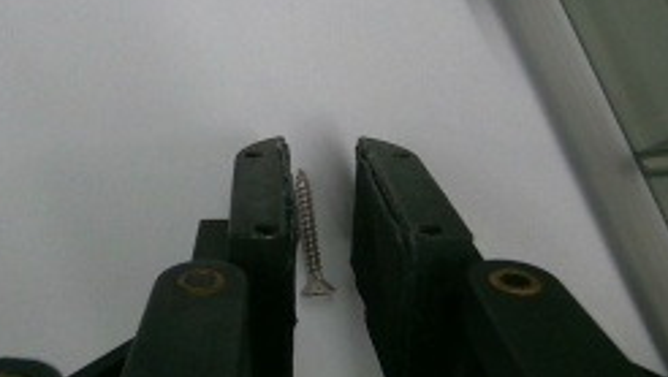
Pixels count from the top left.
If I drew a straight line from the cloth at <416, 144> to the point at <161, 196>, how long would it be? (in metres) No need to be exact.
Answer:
not visible
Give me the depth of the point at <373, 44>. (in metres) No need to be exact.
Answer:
0.12
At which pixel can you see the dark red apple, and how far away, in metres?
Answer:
not visible
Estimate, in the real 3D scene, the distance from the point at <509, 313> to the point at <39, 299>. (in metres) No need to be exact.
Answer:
0.09
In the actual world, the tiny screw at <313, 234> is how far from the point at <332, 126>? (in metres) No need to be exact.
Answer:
0.02
